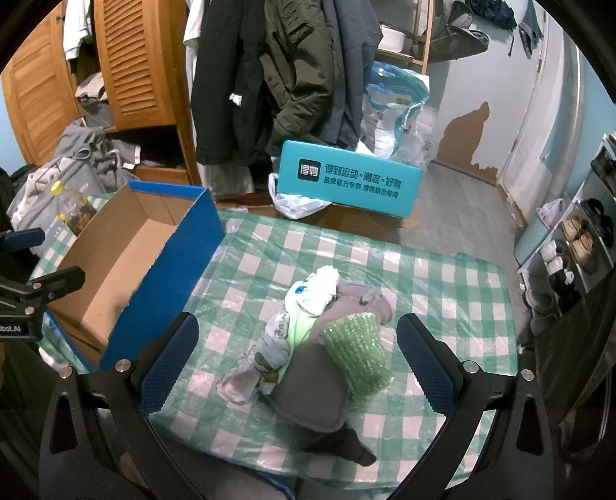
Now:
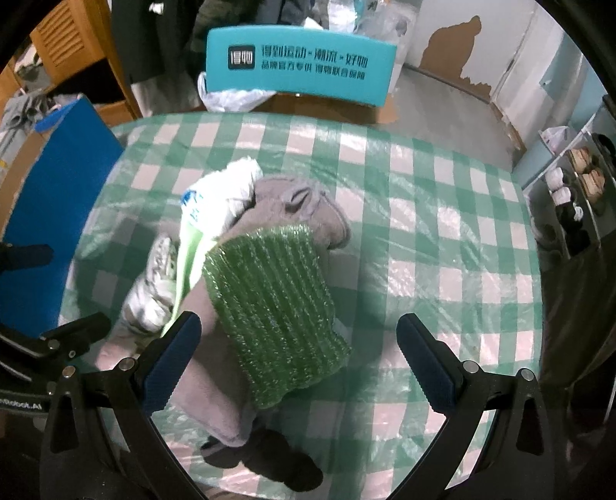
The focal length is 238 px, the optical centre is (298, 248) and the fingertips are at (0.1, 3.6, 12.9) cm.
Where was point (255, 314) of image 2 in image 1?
[352, 355]
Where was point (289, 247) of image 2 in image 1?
[367, 323]
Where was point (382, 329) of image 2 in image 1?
[407, 372]
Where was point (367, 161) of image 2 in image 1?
[400, 270]
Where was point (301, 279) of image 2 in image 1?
[372, 340]
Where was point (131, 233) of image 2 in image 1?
[241, 304]
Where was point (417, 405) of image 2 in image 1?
[429, 419]
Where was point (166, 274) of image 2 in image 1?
[282, 335]
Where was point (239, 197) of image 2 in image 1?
[332, 293]
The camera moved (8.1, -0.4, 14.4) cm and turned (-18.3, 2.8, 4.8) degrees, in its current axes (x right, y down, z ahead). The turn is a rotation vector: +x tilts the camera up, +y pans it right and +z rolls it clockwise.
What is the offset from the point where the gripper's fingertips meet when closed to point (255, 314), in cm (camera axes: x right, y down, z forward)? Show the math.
Match in image 1: (352, 355)
Lens distortion: too large to triangulate
Depth by eye ~ 13.2 cm
Right of the camera ~ -2.5 cm
Down from the camera ~ 3.8 cm
From the fingertips = (right, down, depth) - fingertips = (-2.5, 3.8, 13.2) - (0.1, 3.6, 12.9) = (-2.6, 0.2, 0.3) cm
Is that point where the fingertips would close? maybe
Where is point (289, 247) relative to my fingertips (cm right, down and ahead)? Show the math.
Match in image 1: (367, 323)
Lens distortion: too large to triangulate
Depth by eye ~ 15.0 cm
Right of the camera = (x - centre x) * depth / focal length = (289 - 298) * 15.0 / 238 = -0.6 cm
Down from the camera = (y - centre y) * depth / focal length = (247 - 248) * 15.0 / 238 = -0.1 cm
From the fingertips = (right, down, depth) - fingertips = (-0.6, -0.1, 15.0) - (0.1, 3.6, 12.9) = (-0.7, -3.7, 2.1) cm
Is that point where the fingertips would close? no
